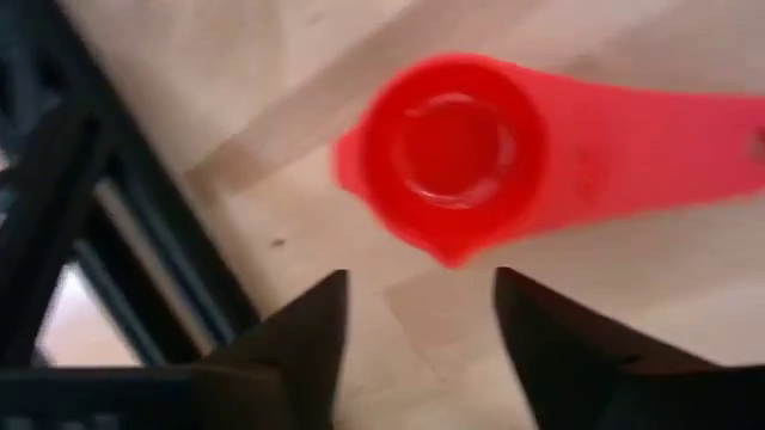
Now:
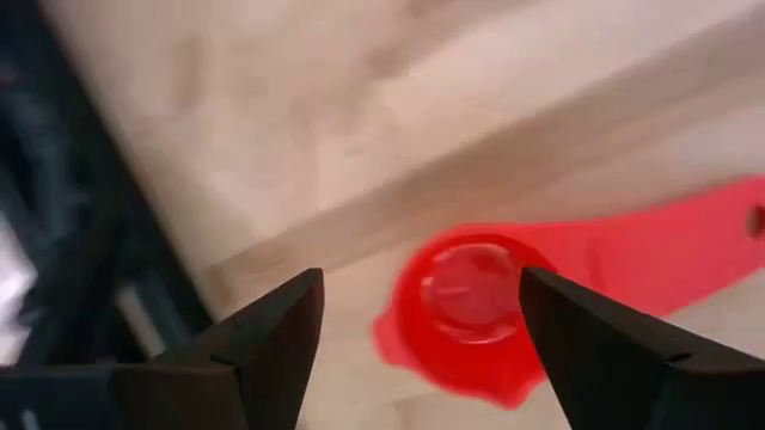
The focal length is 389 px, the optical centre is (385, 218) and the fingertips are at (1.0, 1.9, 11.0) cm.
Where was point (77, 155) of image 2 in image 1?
[41, 53]
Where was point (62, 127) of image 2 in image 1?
[26, 26]
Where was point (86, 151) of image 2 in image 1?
[47, 46]
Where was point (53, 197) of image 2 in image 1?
[20, 98]
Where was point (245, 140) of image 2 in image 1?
[203, 25]
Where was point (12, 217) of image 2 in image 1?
out of view
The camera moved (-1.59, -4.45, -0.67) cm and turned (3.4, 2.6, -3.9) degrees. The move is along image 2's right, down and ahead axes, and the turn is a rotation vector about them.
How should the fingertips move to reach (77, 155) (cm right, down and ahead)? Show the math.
In image 1: (41, 53)
Lens distortion: small
Corrected for the turn = (41, 53) rotated by (-3.4, -2.6, 3.9) degrees = (29, 50)
Shift in y = 50 - 155 = -105 px
Pixels from centre = 50 - 218 = -168 px
Depth = (focal length * move down - pixels from centre * move ahead) / shift = (389 * (-4.45) - (-168) * (-0.67)) / (-105) = (-1731.05 - 112.56) / (-105) = -1843.61 / (-105) = 17.6 cm
Right of the camera ~ -14.2 cm
Down from the camera ~ -2.9 cm
Offset = (right, down, depth) - fingertips = (-14.2, -2.9, 17.6) - (1.0, 1.9, 11.0) = (-15.2, -4.8, 6.6) cm
Between the fingers? no
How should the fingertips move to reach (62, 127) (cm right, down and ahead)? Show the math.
In image 1: (26, 26)
Lens distortion: small
Corrected for the turn = (26, 26) rotated by (-3.4, -2.6, 3.9) degrees = (17, 22)
Shift in y = 22 - 127 = -105 px
Pixels from centre = 22 - 218 = -196 px
Depth = (focal length * move down - pixels from centre * move ahead) / shift = (389 * (-4.45) - (-196) * (-0.67)) / (-105) = (-1731.05 - 131.32) / (-105) = -1862.37 / (-105) = 17.7 cm
Right of the camera ~ -14.9 cm
Down from the camera ~ -4.2 cm
Offset = (right, down, depth) - fingertips = (-14.9, -4.2, 17.7) - (1.0, 1.9, 11.0) = (-15.9, -6.1, 6.7) cm
Between the fingers? no
